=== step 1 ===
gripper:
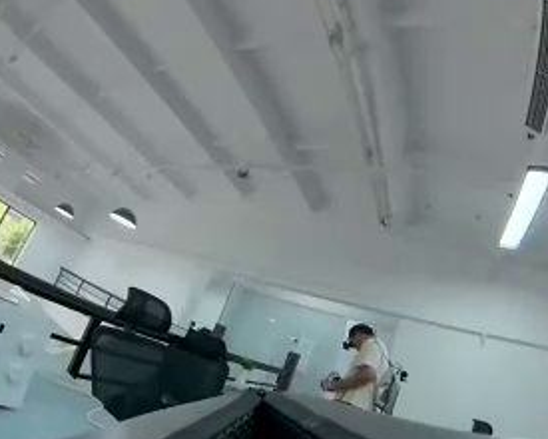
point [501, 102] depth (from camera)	7 ft
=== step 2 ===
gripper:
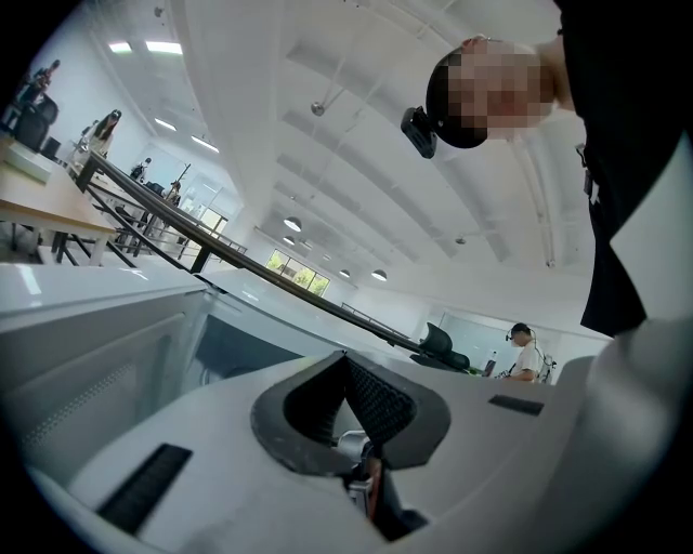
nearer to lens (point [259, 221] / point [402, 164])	point [402, 164]
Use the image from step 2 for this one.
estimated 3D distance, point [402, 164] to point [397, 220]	5 ft
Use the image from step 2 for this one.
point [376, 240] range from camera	18 ft
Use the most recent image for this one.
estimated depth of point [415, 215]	12 ft
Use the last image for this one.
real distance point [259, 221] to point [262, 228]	1 ft
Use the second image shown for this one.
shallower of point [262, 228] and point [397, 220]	point [397, 220]
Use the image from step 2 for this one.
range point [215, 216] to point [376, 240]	18 ft
